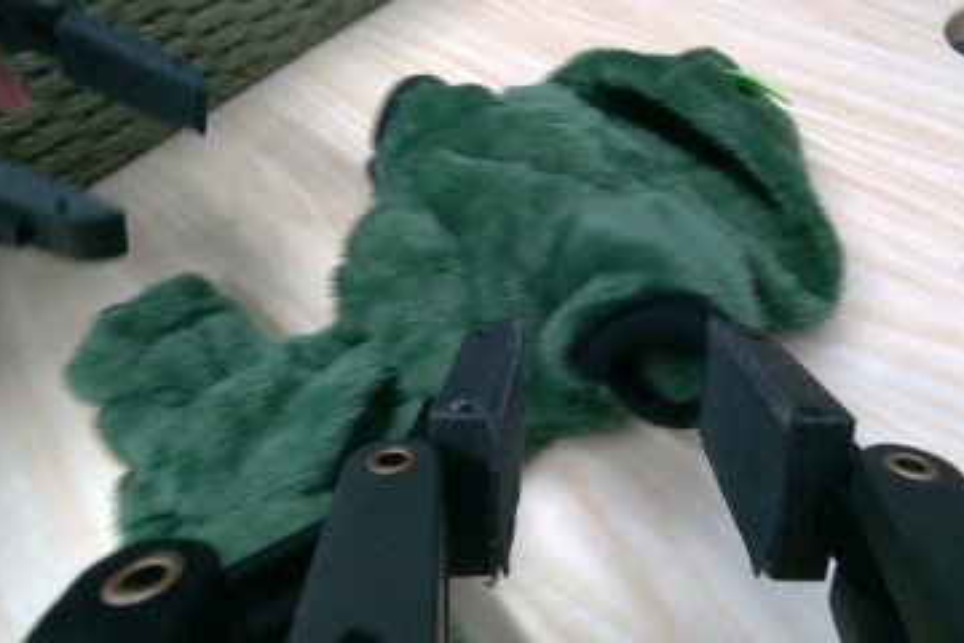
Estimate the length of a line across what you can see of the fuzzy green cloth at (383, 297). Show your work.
Real size ≈ 24.4 cm
Endpoints: (93, 401), (800, 150)
Apparent size = √((800 − 93)² + (401 − 150)²) = 750 px
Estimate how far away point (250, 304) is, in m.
0.232
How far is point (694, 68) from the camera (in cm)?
18.7
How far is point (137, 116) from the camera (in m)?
0.286
